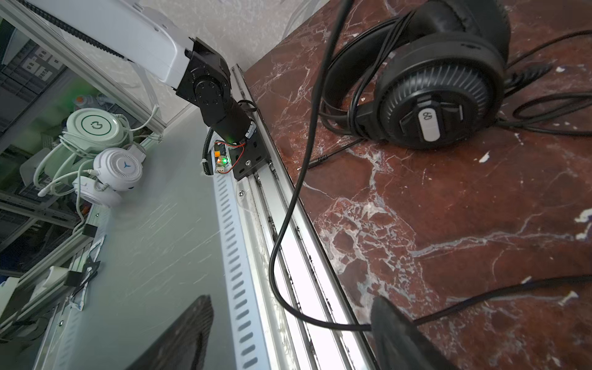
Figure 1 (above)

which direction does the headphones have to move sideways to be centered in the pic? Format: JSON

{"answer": "left"}

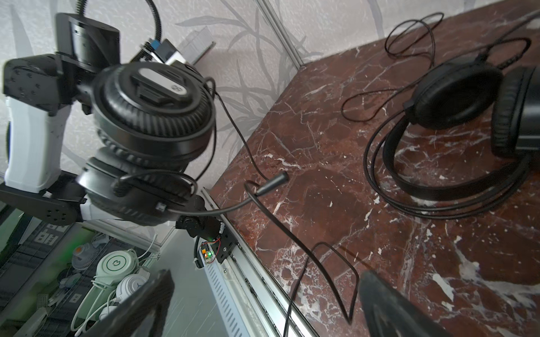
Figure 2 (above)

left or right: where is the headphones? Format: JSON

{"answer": "left"}

